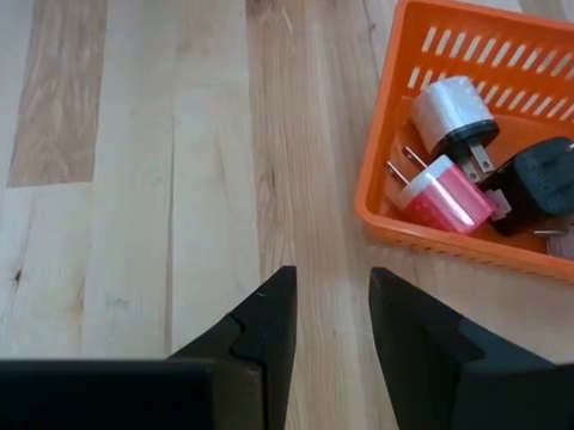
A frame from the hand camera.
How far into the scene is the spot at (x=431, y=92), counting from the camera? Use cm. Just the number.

19.1

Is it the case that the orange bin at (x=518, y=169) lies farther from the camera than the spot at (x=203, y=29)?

No

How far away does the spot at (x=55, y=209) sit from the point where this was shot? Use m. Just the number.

0.207

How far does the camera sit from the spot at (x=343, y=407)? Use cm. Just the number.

17.3

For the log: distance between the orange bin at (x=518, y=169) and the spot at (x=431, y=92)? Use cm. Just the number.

5.6

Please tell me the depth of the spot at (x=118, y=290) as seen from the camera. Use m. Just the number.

0.193

